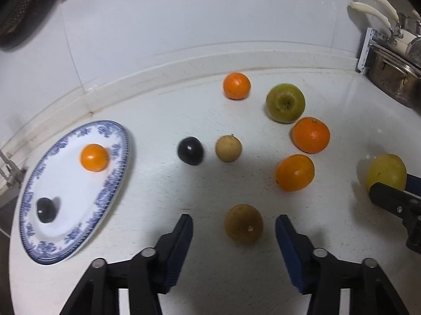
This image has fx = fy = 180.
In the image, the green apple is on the right.
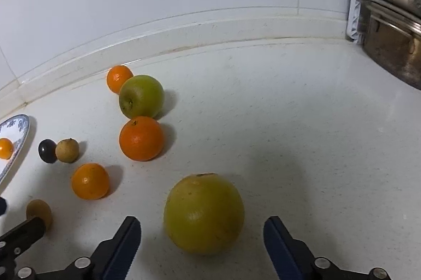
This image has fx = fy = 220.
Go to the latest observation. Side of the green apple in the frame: left.
